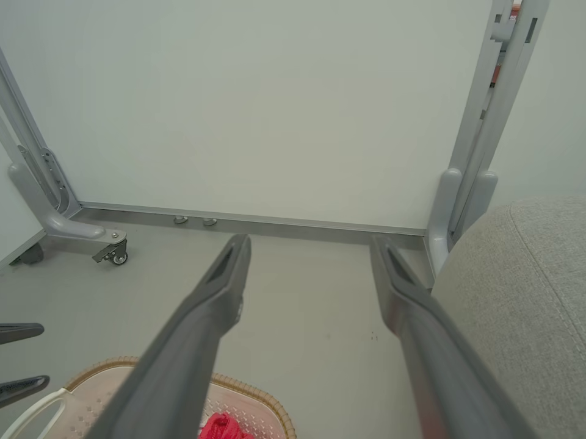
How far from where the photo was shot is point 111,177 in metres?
0.743

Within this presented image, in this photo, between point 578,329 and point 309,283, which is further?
point 309,283

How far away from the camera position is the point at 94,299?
63.7 cm

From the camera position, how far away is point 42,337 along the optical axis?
1.860 ft

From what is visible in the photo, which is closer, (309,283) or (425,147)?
(425,147)

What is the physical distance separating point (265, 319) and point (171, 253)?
1.039ft

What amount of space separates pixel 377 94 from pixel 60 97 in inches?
26.12

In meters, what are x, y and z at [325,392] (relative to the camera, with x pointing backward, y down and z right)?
(-0.465, 0.272, 0.051)

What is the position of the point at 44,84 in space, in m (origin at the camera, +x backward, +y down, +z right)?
(-0.625, -0.289, -0.530)

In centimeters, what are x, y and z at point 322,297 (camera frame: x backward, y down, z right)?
(-61.5, 16.0, 6.2)

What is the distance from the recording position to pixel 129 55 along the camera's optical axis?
561mm

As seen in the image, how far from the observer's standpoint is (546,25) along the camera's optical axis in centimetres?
41.6

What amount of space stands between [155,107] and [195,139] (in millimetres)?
99

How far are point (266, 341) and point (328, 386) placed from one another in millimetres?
133

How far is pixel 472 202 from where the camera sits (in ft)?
1.914

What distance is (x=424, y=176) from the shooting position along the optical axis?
593 millimetres

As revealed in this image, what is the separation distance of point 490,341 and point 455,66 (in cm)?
43.1

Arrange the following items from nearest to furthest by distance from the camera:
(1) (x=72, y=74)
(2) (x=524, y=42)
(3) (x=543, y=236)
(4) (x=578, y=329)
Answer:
(4) (x=578, y=329), (3) (x=543, y=236), (2) (x=524, y=42), (1) (x=72, y=74)

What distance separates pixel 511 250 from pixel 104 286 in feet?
2.454

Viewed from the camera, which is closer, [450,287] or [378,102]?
[450,287]

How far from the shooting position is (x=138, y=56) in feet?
1.835

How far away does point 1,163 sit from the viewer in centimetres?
60.1

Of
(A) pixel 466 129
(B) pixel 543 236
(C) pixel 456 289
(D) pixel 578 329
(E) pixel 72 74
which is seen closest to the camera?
(D) pixel 578 329
